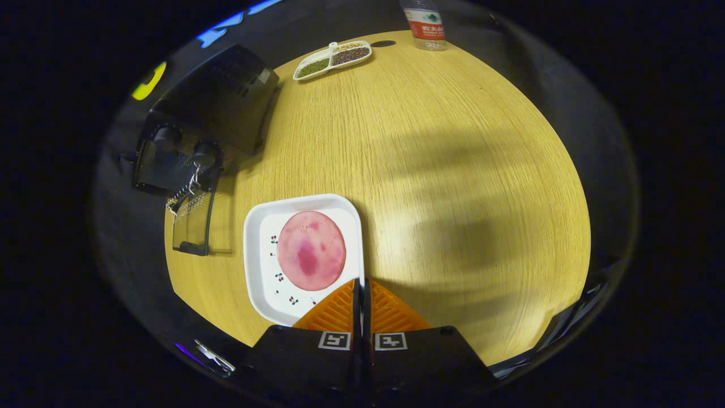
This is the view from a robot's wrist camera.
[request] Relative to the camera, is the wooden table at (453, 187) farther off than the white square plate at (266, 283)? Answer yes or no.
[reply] no
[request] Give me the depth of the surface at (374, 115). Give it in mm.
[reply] ~181 mm
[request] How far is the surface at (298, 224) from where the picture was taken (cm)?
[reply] ~16.4 cm
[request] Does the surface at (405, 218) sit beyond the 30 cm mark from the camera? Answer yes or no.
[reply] no
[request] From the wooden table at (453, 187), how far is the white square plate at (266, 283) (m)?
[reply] ~0.225 m
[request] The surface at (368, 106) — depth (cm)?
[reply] ~18.7 cm
